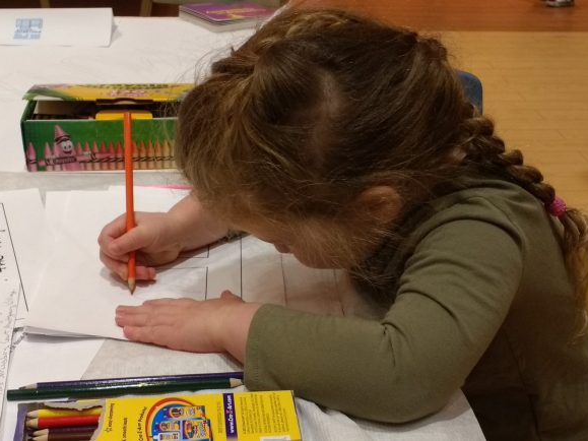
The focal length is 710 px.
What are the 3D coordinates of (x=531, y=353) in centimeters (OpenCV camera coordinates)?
(24, 14, 73)

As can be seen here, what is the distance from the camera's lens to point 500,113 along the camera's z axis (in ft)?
8.12

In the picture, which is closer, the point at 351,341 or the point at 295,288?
the point at 351,341

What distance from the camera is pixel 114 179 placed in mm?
889

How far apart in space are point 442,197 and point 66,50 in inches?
33.7

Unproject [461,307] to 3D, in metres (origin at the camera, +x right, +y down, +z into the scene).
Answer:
(0.13, 0.07, 0.55)

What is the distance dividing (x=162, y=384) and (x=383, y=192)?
0.77ft

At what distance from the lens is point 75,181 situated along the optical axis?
0.88 metres

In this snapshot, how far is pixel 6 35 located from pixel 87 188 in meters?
0.56

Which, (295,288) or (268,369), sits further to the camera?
(295,288)

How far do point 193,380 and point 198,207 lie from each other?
262 millimetres

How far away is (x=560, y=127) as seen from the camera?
7.97ft

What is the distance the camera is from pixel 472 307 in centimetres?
55

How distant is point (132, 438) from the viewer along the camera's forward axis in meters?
0.46

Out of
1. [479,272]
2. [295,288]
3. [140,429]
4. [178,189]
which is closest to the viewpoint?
[140,429]

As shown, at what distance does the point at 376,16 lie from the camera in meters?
0.65

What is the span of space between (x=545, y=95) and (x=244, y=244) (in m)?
2.15

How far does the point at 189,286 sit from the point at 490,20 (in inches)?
118

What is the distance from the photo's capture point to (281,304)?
2.23ft

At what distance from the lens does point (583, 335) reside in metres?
0.73

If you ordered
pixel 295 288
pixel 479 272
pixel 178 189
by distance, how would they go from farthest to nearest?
1. pixel 178 189
2. pixel 295 288
3. pixel 479 272

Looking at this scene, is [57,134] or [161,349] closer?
[161,349]

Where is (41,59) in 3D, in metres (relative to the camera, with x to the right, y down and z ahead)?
(-0.43, -0.27, 1.19)
